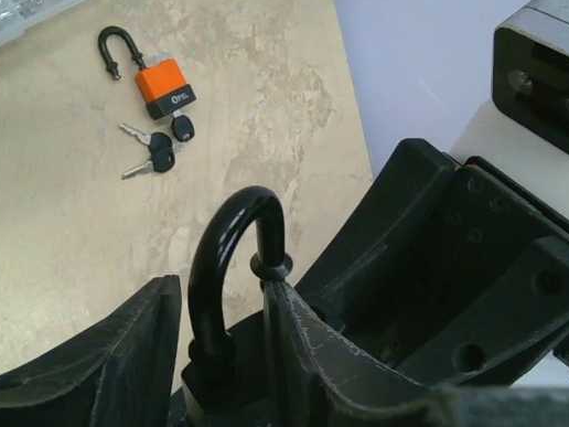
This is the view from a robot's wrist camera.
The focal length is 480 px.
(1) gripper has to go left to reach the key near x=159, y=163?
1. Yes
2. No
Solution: 1.
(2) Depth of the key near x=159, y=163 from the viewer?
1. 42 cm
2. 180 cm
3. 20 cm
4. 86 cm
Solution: 1.
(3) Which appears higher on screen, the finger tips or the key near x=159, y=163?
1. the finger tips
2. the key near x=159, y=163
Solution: 2.
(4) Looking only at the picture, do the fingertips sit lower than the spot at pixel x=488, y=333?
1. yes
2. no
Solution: 2.
